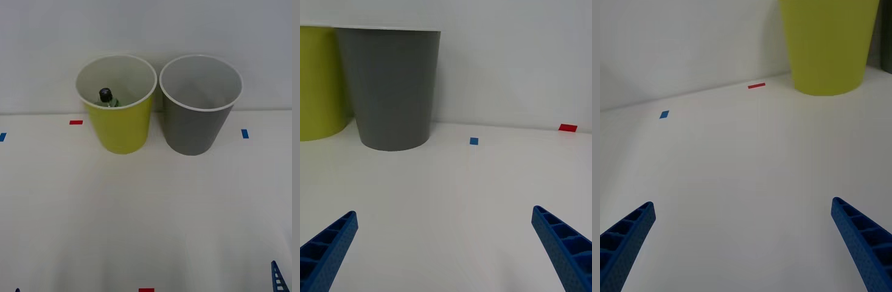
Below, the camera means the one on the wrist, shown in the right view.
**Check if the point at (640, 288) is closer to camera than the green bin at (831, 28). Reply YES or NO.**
YES

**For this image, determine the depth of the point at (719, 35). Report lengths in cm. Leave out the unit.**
58.6

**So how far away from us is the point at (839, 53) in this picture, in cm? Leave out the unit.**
45.6

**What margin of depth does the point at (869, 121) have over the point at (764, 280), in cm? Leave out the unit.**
17.5

